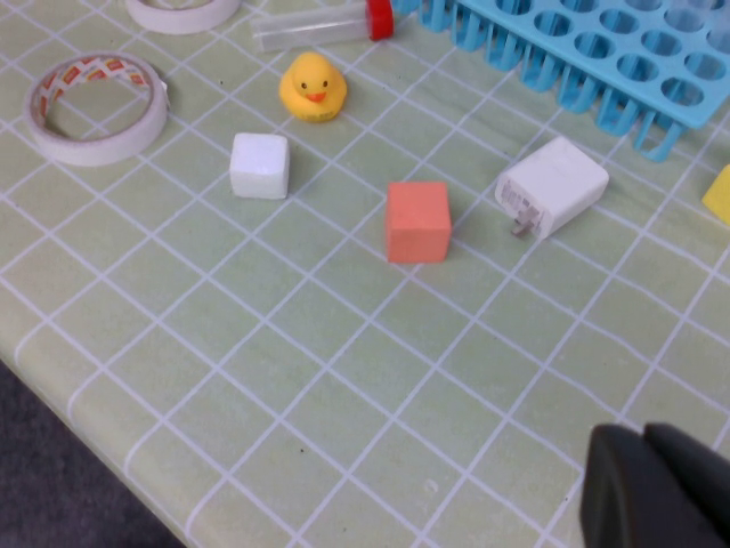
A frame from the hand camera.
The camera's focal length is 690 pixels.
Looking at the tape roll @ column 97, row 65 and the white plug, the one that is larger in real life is the tape roll.
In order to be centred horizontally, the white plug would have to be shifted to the left.
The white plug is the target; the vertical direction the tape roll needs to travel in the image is down.
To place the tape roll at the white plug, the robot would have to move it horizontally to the right in the image.
